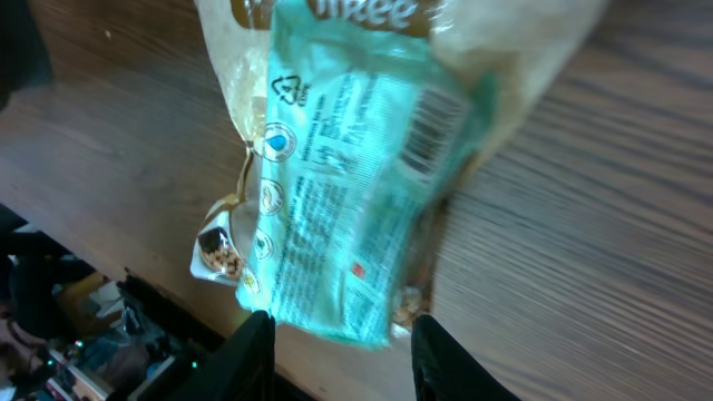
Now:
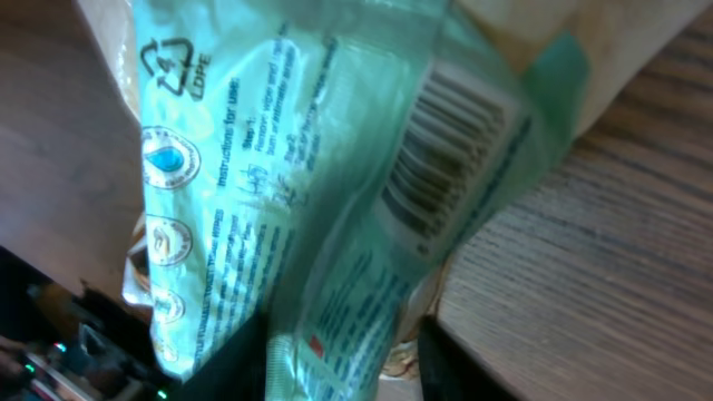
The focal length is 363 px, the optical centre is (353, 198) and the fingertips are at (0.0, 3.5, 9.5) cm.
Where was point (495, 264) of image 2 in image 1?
[458, 239]
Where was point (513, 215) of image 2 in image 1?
[466, 203]
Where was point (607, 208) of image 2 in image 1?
[522, 198]
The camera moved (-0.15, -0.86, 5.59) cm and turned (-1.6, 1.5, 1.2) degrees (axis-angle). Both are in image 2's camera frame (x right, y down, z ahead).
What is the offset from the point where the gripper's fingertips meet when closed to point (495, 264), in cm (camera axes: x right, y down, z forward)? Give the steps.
In image 1: (458, 239)
Lens distortion: small
Corrected for the turn = (458, 239) rotated by (1.6, -1.5, -1.2) degrees = (448, 226)
Parallax in x = 448 - 495 = -47 px
Pixels from centre = 448 - 353 = 95 px
Depth = (focal length * move right - pixels from centre * move ahead) / parallax = (363 * (-0.15) - 95 * 5.59) / (-47) = (-54.45 - 531.05) / (-47) = -585.5 / (-47) = 12.5 cm
Right of the camera = (x - centre x) * depth / focal length = (495 - 353) * 12.5 / 363 = 4.9 cm
Down from the camera = (y - centre y) * depth / focal length = (264 - 198) * 12.5 / 363 = 2.3 cm
From the fingertips = (right, down, depth) - fingertips = (4.9, 2.3, 12.5) - (0.0, 3.5, 9.5) = (4.9, -1.2, 3.0) cm
Would closing now pinch that exact spot? no
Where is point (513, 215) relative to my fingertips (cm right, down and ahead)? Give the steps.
In image 1: (466, 203)
Lens distortion: small
Corrected for the turn = (466, 203) rotated by (1.6, -1.5, -1.2) degrees = (456, 191)
Parallax in x = 456 - 513 = -57 px
Pixels from centre = 456 - 353 = 103 px
Depth = (focal length * move right - pixels from centre * move ahead) / parallax = (363 * (-0.15) - 103 * 5.59) / (-57) = (-54.45 - 575.77) / (-57) = -630.22 / (-57) = 11.1 cm
Right of the camera = (x - centre x) * depth / focal length = (513 - 353) * 11.1 / 363 = 4.9 cm
Down from the camera = (y - centre y) * depth / focal length = (215 - 198) * 11.1 / 363 = 0.5 cm
From the fingertips = (right, down, depth) - fingertips = (4.9, 0.5, 11.1) - (0.0, 3.5, 9.5) = (4.9, -3.0, 1.6) cm
Would closing now pinch that exact spot? no
